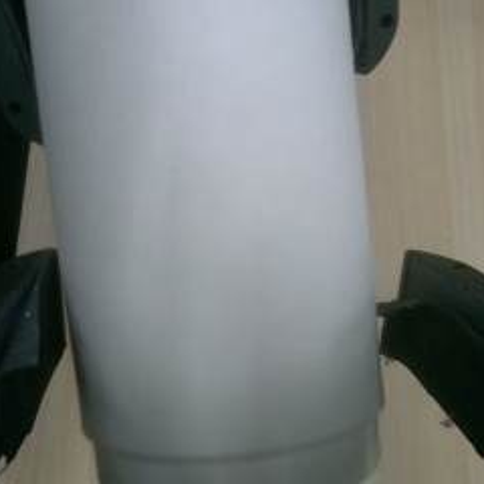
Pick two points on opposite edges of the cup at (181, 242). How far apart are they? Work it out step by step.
Actual size ≈ 5.3 cm
Endpoints: (60, 254), (367, 225)
Size in the image = √((367 - 60)² + (254 - 225)²) = 308 px
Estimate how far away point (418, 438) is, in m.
0.181
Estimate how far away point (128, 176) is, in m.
0.067
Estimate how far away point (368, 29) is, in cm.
10.8
